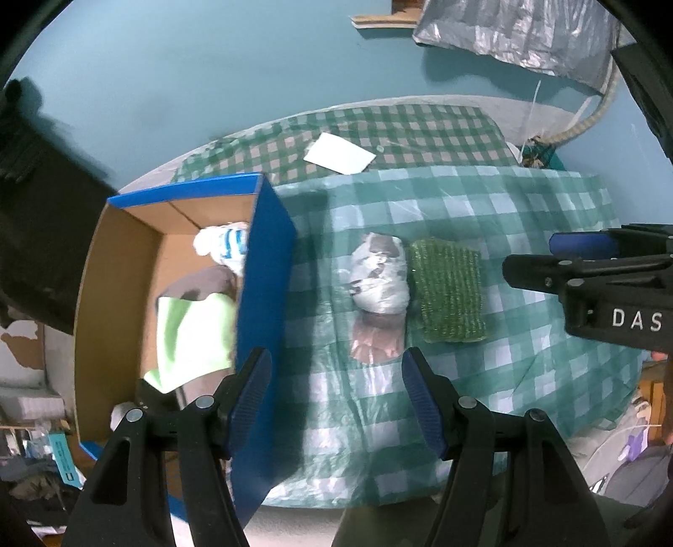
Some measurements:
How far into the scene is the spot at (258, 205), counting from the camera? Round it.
It's 18 cm away.
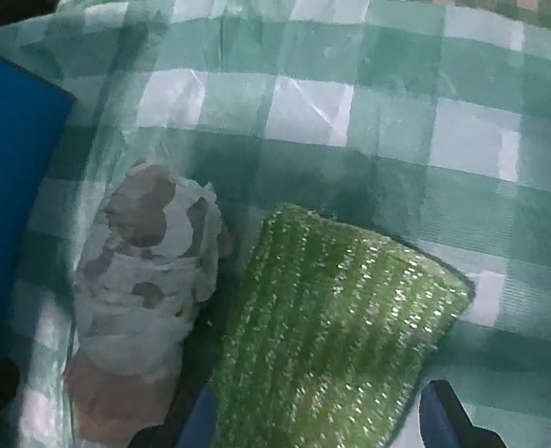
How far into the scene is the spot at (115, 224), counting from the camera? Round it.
It's 15 cm away.
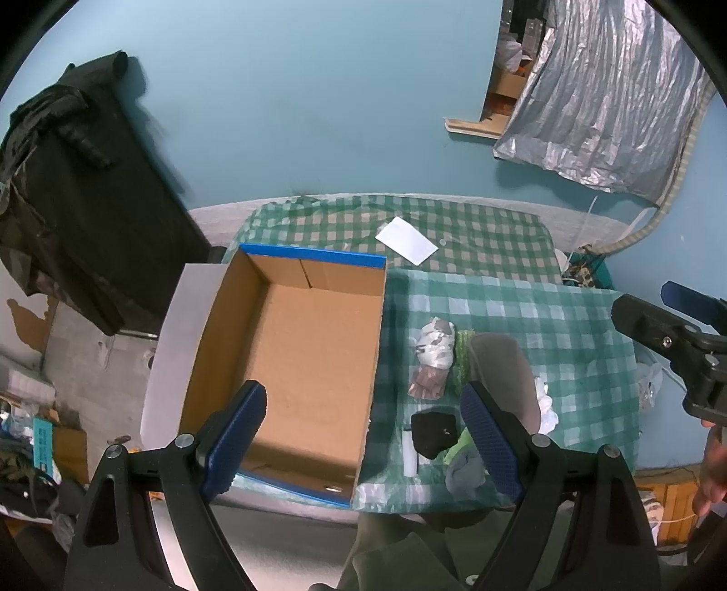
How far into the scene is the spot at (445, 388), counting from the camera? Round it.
It's 39 cm away.
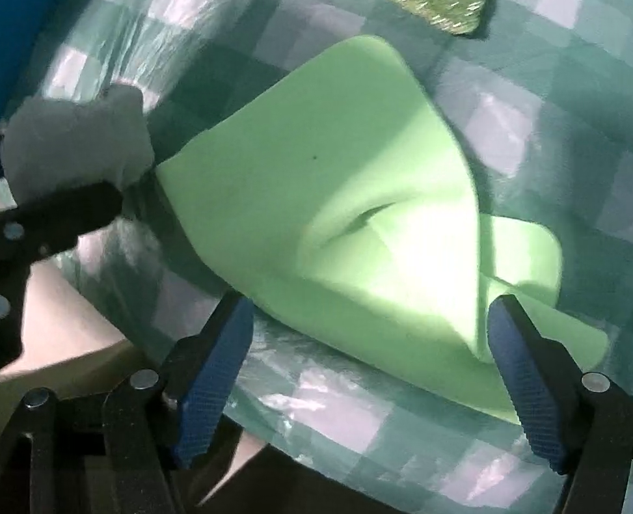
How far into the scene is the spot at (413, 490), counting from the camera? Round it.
It's 14 cm away.
